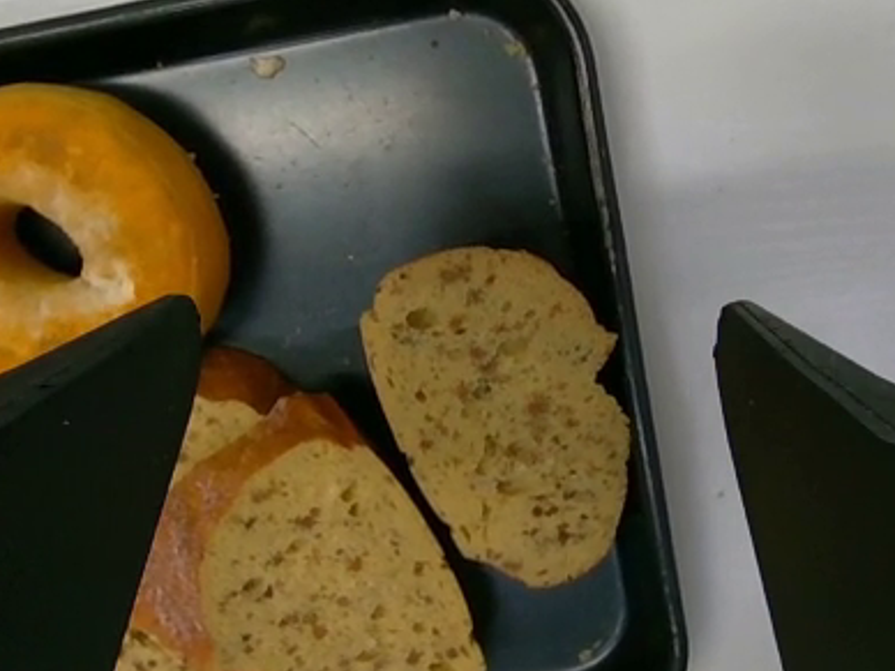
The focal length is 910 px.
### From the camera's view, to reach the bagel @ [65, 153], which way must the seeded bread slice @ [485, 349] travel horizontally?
Left.

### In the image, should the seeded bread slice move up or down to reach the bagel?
Up.

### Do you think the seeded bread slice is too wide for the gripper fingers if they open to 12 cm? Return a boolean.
False

